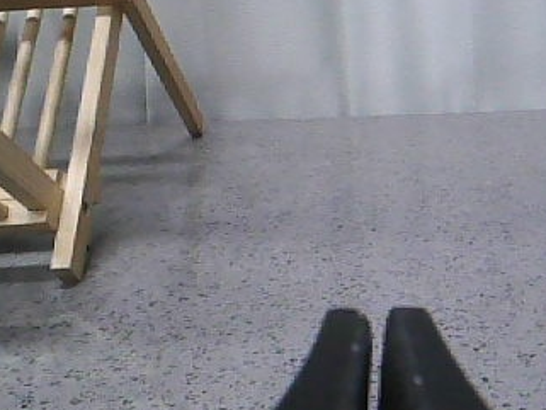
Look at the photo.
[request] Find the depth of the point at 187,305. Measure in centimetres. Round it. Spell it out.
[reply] Forty-two centimetres.
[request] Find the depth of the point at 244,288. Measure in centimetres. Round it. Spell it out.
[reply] Forty-three centimetres.
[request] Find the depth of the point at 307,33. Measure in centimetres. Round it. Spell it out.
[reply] Seventy centimetres.
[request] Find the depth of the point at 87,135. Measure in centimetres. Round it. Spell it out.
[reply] Forty-eight centimetres.
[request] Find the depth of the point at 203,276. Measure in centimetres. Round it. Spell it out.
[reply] Forty-four centimetres.
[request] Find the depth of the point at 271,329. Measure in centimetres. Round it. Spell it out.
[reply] Thirty-eight centimetres.
